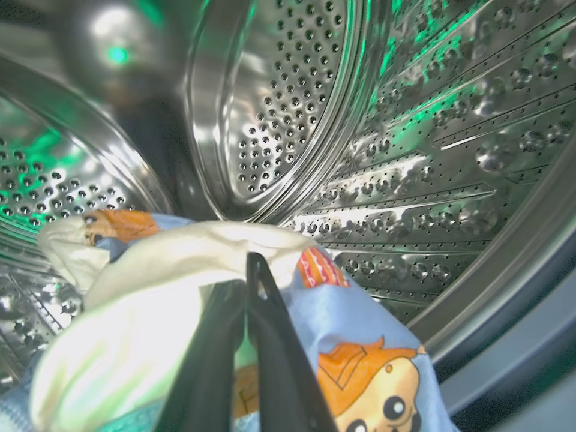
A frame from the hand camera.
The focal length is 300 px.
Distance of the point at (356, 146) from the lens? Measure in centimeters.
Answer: Roughly 36.3 cm.
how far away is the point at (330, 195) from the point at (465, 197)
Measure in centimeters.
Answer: Roughly 15.8 cm.
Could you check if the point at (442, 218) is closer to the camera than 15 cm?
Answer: No.
